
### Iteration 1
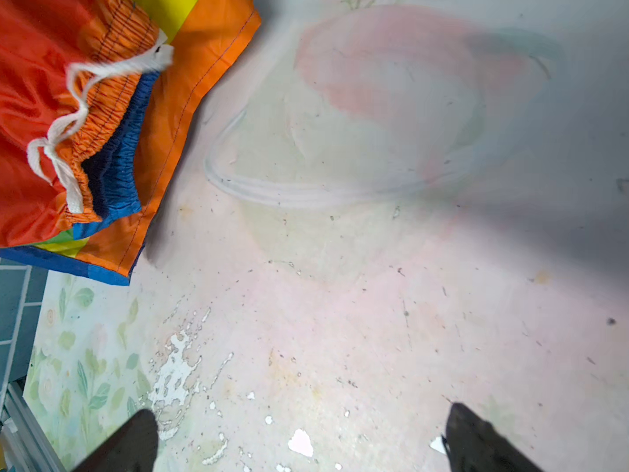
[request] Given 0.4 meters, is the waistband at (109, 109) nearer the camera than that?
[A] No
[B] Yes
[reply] [B]

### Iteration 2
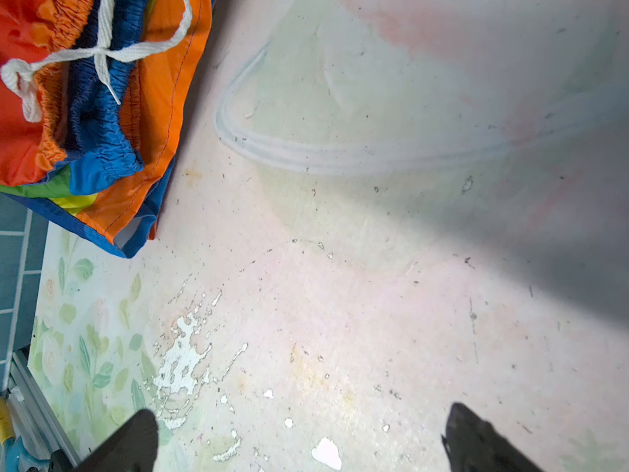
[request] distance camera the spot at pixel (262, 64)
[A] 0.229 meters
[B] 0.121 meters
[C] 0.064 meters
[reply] [A]
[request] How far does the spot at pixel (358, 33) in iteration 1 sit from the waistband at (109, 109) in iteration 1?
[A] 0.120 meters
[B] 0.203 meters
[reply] [B]

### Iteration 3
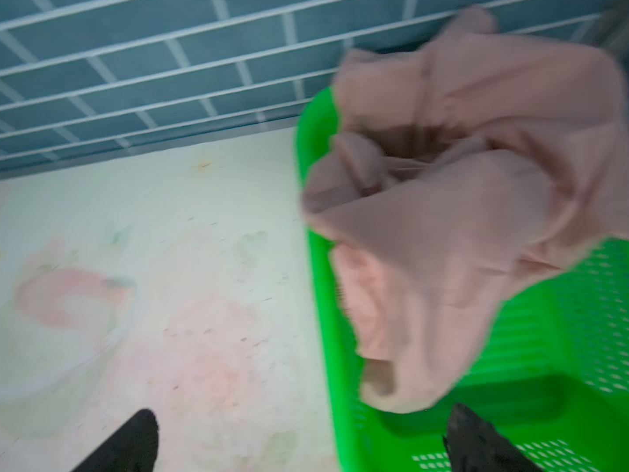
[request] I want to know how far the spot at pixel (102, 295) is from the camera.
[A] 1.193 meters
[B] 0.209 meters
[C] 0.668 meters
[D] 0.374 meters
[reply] [D]
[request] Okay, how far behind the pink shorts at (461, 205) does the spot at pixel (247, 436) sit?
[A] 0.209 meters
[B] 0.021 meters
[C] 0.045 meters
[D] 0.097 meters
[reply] [D]

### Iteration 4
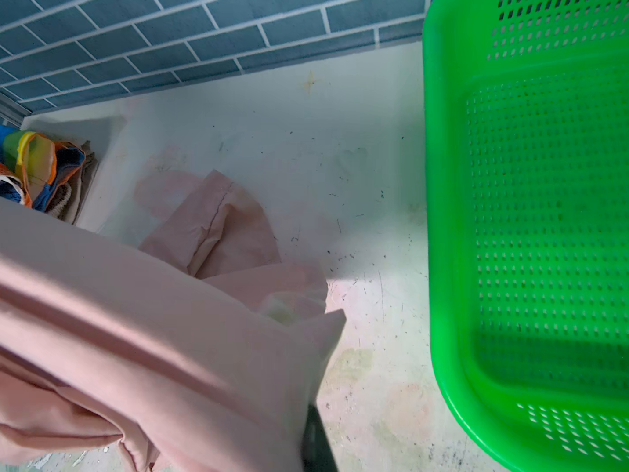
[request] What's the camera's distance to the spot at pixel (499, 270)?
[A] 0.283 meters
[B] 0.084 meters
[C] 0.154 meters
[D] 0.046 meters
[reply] [A]
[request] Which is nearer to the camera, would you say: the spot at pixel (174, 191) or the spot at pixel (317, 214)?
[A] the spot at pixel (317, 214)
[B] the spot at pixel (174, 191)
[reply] [A]
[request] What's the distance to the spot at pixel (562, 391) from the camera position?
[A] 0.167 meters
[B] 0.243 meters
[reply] [B]
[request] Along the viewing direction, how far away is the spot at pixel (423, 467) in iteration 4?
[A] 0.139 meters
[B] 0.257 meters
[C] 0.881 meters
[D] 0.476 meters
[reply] [B]
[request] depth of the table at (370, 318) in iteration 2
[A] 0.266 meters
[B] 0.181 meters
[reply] [B]
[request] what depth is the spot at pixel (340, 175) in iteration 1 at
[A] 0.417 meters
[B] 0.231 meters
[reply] [B]
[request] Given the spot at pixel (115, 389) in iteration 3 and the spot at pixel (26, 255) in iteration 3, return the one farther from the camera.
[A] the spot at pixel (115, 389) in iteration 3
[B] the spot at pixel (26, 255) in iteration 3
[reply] [B]
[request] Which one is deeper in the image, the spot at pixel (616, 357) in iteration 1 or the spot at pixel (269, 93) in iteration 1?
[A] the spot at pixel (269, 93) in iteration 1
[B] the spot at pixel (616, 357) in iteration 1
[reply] [A]
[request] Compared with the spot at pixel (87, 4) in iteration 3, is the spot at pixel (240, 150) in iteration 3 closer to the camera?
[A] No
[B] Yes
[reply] [A]
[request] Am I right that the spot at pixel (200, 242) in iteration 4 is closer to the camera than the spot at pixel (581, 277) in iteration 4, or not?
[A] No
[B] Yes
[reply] [A]
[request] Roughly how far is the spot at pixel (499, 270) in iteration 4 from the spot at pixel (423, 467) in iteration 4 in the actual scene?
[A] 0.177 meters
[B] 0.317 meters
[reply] [A]
